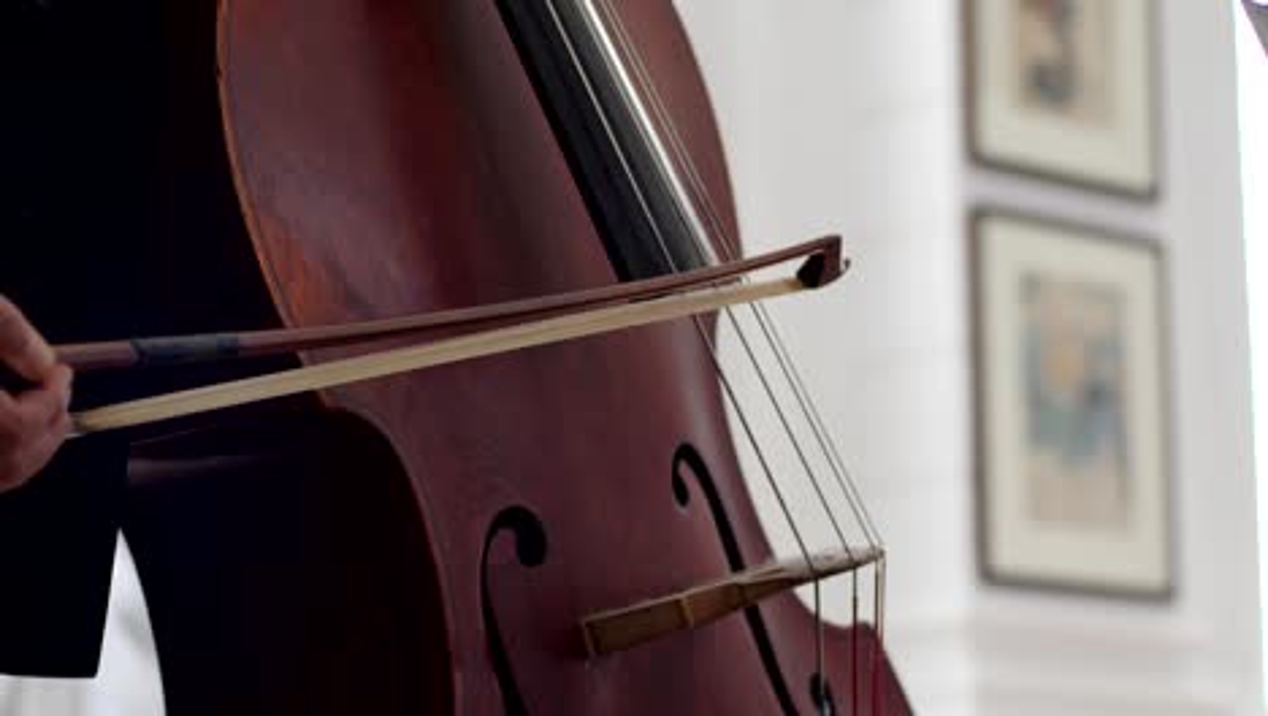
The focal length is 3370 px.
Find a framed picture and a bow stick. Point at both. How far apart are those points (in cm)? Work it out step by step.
Framed picture: pixel (1071, 408), depth ≈ 384.5 cm
Bow stick: pixel (442, 351), depth ≈ 210.2 cm
Offset across the image ≈ 62.2 cm
Depth offset = 384.5 − 210.2 = 174.3 cm
Straight-line distance = √(offset across the image² + depth offset²) = √(62.2² + 174.3²) = 185.1 cm
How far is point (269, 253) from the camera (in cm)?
212.8
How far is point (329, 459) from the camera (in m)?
2.154
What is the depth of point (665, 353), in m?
2.348
